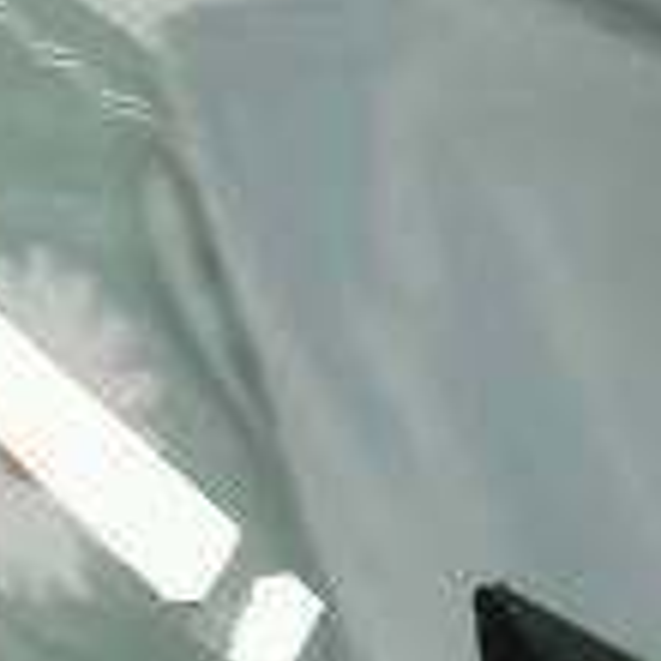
> Looking at this photo, what's the depth of the spot at (x=231, y=291)?
A) 10.2 centimetres B) 41.2 centimetres C) 20.5 centimetres
B) 41.2 centimetres
> If you measured straight from the spot at (x=501, y=483) to the spot at (x=231, y=291) with a ruler, what would you get?
A) 10.2 centimetres B) 5.0 centimetres
A) 10.2 centimetres
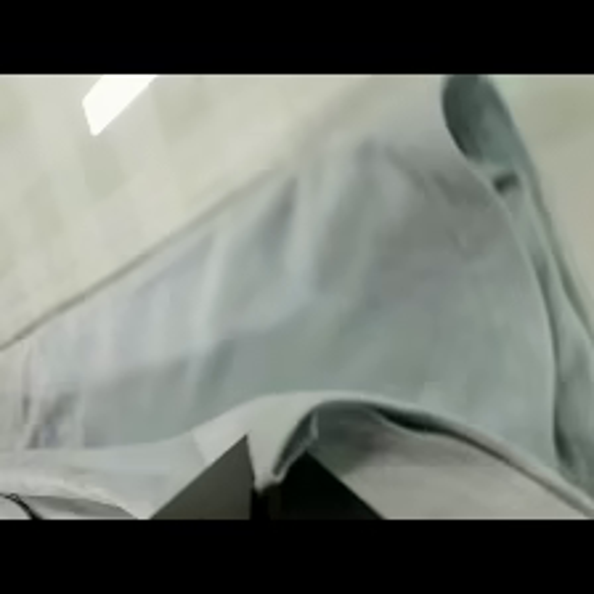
> Looking at this photo, what's the depth of the spot at (x=316, y=160)?
A) 52.1 centimetres B) 26.5 centimetres C) 37.2 centimetres
B) 26.5 centimetres
> If you measured straight from the spot at (x=59, y=216) to the spot at (x=470, y=155) with a ruler, what would you get?
A) 29.0 centimetres B) 12.3 centimetres C) 18.9 centimetres D) 44.4 centimetres
A) 29.0 centimetres
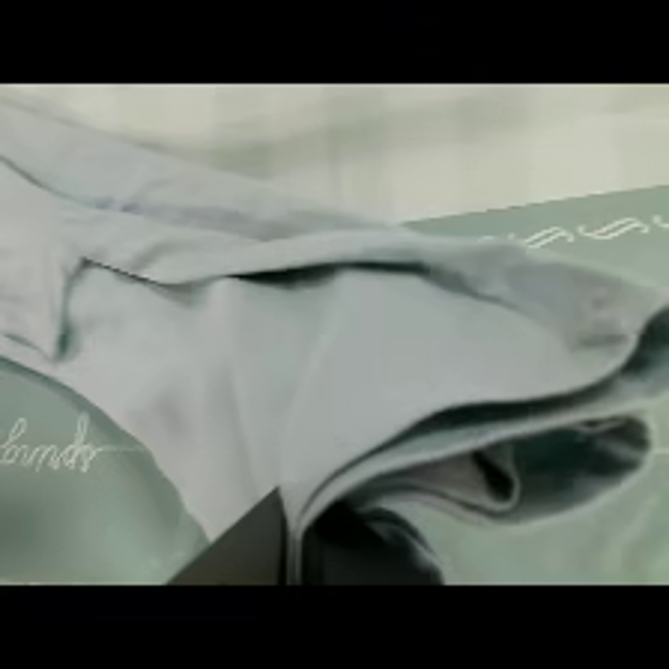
> Looking at this photo, what's the depth of the spot at (x=377, y=129)?
A) 89.3 centimetres B) 41.2 centimetres
B) 41.2 centimetres
> If you measured straight from the spot at (x=461, y=111) to the spot at (x=204, y=562) with a ruler, what would you get?
A) 33.2 centimetres B) 17.8 centimetres
A) 33.2 centimetres
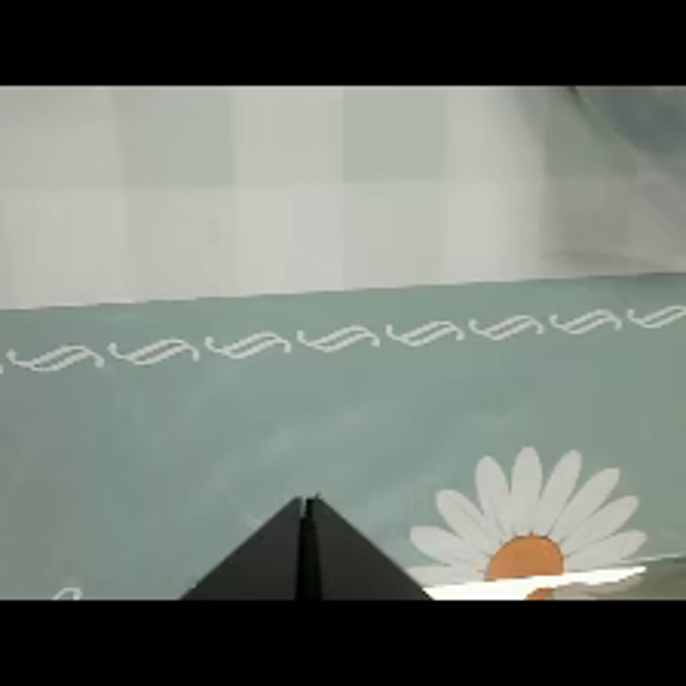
> Looking at this photo, what's the depth of the spot at (x=647, y=528)?
A) 34.8 centimetres B) 48.9 centimetres
A) 34.8 centimetres
> If you measured straight from the spot at (x=647, y=528) to the spot at (x=298, y=304) with a ruler, what would you get?
A) 10.1 centimetres B) 21.1 centimetres C) 44.1 centimetres
B) 21.1 centimetres
